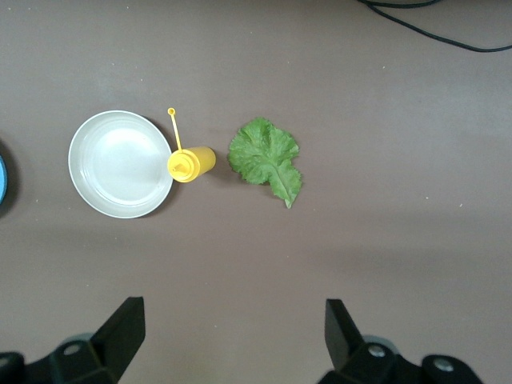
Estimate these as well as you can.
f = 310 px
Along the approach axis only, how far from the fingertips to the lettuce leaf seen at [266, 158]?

Approximately 409mm

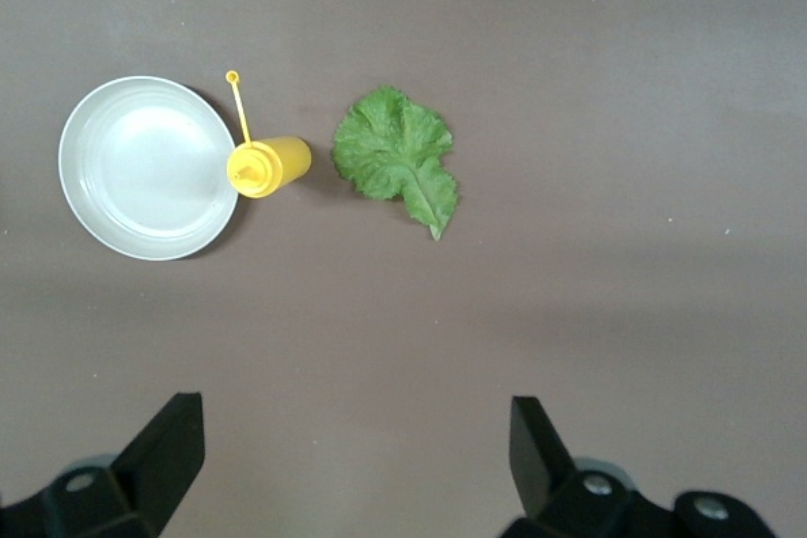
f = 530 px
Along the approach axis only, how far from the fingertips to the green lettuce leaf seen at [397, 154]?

Approximately 409mm

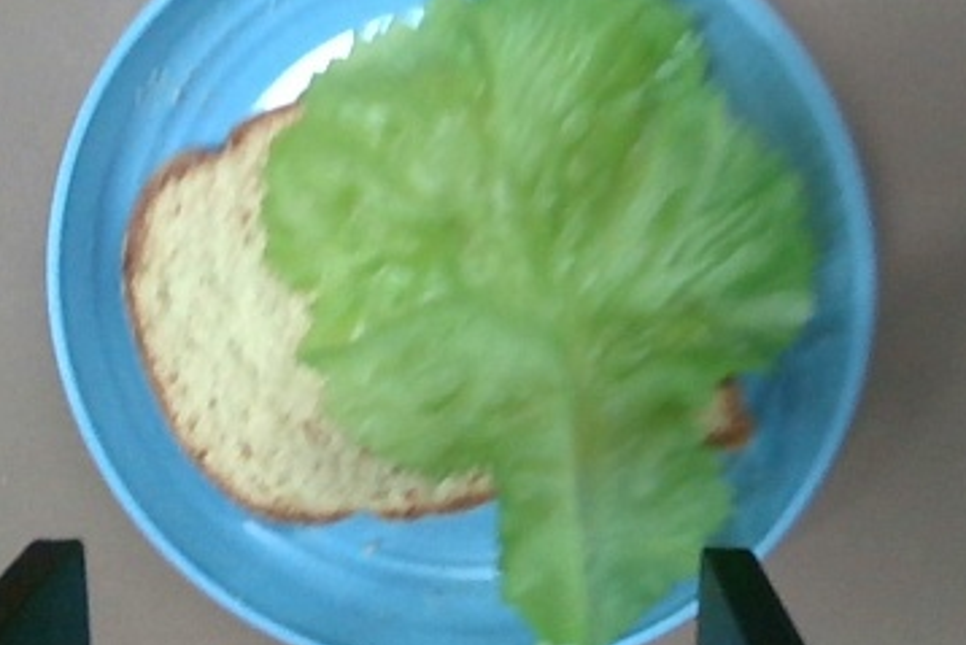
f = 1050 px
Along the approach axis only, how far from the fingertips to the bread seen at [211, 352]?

Approximately 98mm

